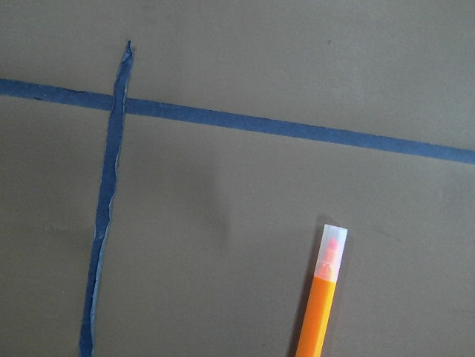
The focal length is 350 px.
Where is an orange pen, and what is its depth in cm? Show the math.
Position in the image: (329, 260)
Endpoints: (310, 290), (333, 295)
Size in pixels = sqrt((333 - 310)**2 + (295 - 290)**2) = 24 px
Physical size ~ 1.5 cm
Distance from the camera = focal length * physical size / size in pixels = 350 * 1.5 / 24 = 21.9 cm
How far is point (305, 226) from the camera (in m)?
0.23
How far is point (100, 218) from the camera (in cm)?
21.4
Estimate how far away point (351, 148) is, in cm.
24.2
